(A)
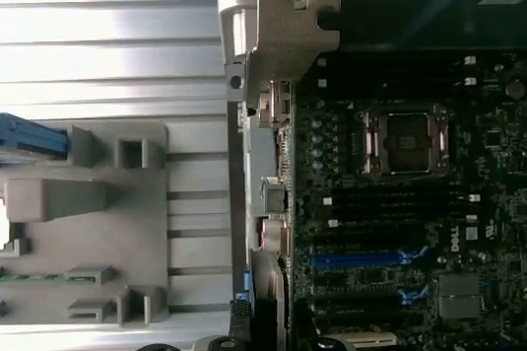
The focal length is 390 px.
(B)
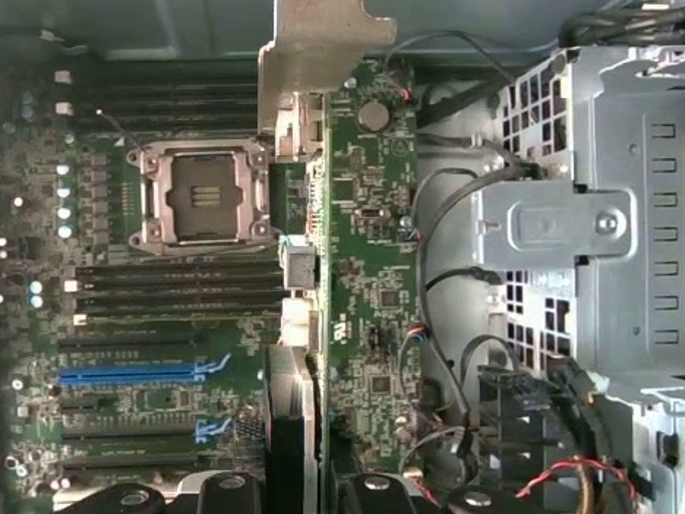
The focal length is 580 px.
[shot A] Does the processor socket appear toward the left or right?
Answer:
right
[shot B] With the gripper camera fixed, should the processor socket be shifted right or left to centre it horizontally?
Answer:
right
